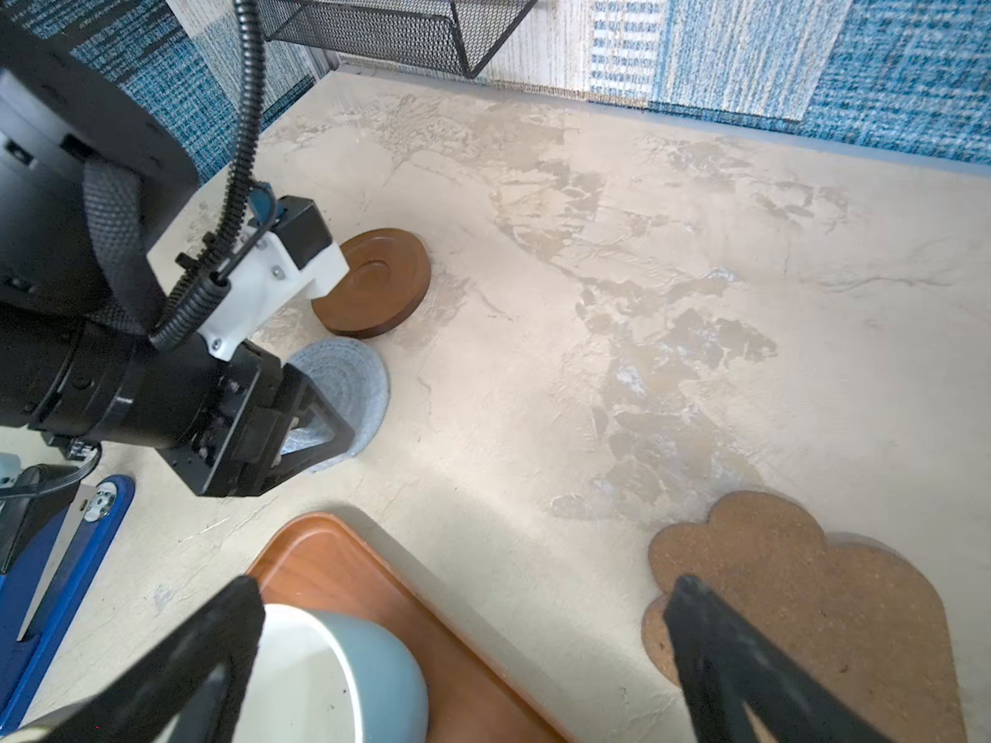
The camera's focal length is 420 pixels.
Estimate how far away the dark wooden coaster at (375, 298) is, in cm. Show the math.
Real size ≈ 10.7 cm
Edges: (349, 336), (404, 230)
Apparent size = sqrt((404 - 349)^2 + (336 - 230)^2) = 119 px
Depth = focal length * real size / apparent size = 420 * 10.7 / 119 = 37.8 cm
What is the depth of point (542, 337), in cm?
30.6
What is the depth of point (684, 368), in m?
0.270
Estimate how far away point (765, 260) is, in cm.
29.4
